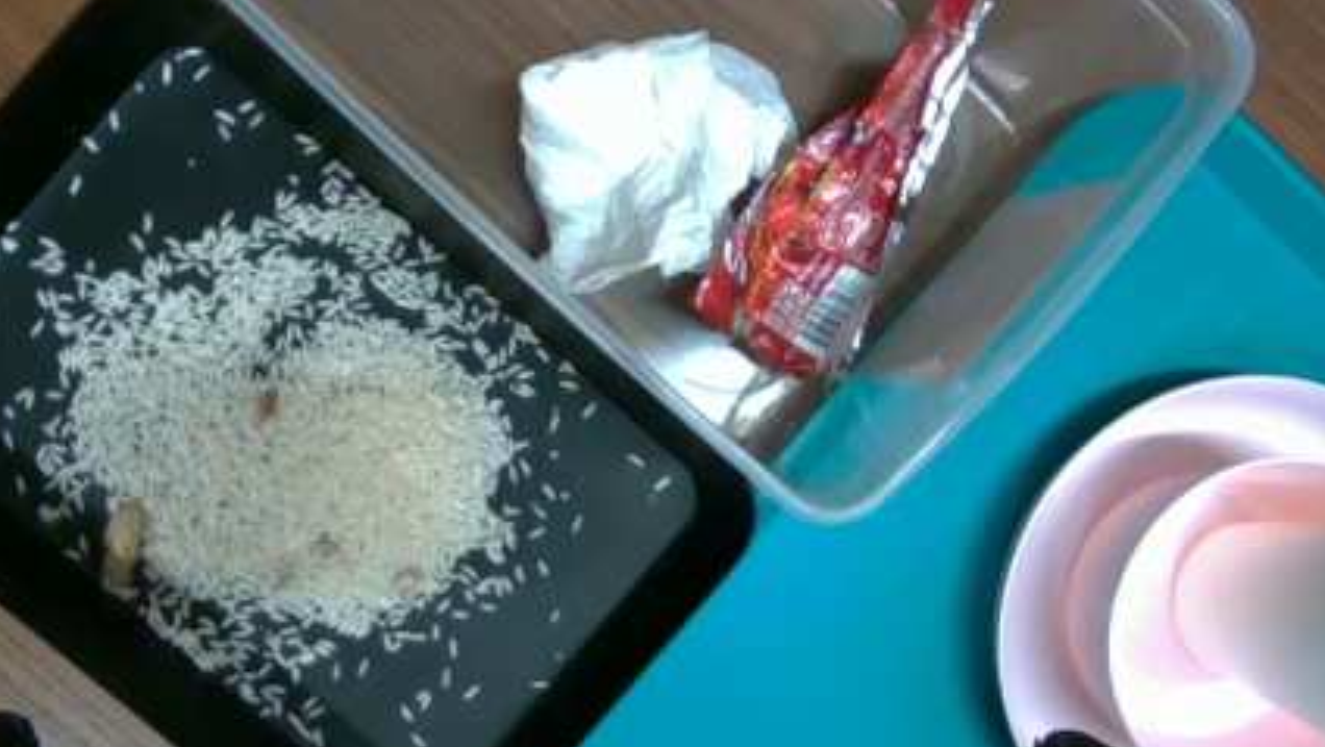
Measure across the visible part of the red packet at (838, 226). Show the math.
Physical span ≈ 13.3 cm
Edges: (752, 355), (988, 2)
Span in pixels = √((988 - 752)² + (355 - 2)²) = 425 px
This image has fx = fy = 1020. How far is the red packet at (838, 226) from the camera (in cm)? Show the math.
Distance from the camera = focal length × physical span / span in pixels = 1020 × 13.3 / 425 = 31.9 cm
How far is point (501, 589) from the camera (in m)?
0.364
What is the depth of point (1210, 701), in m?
0.363
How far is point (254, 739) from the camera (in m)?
0.359
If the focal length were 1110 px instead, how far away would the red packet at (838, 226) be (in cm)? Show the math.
Distance from the camera = focal length × physical span / span in pixels = 1110 × 13.3 / 425 = 34.7 cm
